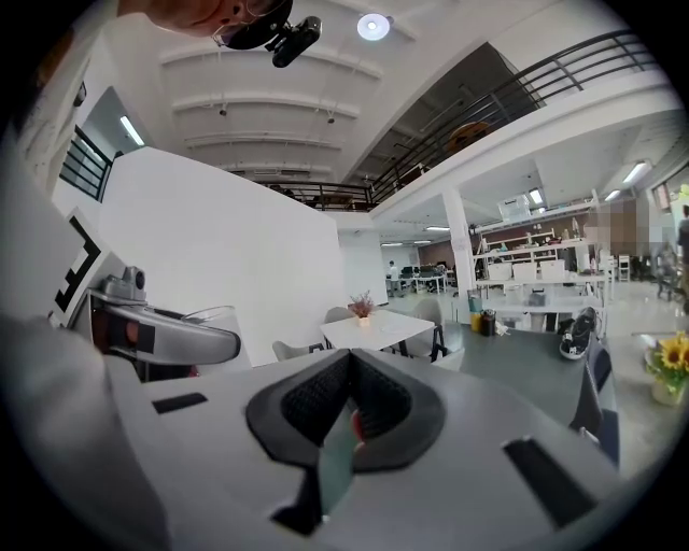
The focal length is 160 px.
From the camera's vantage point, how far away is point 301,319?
1.87m

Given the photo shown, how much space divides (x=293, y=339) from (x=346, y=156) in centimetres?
648.4

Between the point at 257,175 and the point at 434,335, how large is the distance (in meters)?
7.78

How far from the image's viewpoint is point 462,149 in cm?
225.2

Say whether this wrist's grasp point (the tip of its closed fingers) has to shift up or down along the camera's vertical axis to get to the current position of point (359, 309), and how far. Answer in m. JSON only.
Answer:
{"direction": "down", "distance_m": 0.247}

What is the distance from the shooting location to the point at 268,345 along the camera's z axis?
1576 millimetres

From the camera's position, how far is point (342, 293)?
7.930ft

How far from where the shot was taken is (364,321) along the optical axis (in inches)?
49.38

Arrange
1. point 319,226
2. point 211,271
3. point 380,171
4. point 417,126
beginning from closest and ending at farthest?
point 211,271 → point 319,226 → point 417,126 → point 380,171

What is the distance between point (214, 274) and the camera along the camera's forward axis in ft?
4.40

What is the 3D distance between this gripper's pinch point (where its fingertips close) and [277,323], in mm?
1817

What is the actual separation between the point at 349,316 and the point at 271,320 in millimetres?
867

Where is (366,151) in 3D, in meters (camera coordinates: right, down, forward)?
(0.610, -3.903, 4.578)

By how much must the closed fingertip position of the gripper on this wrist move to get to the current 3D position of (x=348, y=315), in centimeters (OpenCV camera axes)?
(1.2, 47.1, 173.9)

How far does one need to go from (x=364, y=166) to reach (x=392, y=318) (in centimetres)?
734.4

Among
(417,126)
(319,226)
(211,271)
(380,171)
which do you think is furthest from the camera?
(380,171)

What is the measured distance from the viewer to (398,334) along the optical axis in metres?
1.02

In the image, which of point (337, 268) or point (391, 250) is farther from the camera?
point (391, 250)

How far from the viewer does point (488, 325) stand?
1.80 meters

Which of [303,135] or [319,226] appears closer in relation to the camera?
[319,226]

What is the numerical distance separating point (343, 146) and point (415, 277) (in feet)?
19.68

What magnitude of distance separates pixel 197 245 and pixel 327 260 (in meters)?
1.59

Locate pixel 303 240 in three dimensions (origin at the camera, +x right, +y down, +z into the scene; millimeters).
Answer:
(-581, -394, 2047)

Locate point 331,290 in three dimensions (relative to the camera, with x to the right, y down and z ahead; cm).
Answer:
(-23.5, 27.0, 225.9)

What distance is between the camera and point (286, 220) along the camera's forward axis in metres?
1.92

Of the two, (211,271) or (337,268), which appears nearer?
(211,271)

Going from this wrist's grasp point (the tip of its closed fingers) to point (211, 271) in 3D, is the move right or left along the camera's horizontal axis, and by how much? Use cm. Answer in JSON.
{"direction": "left", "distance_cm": 133.5}
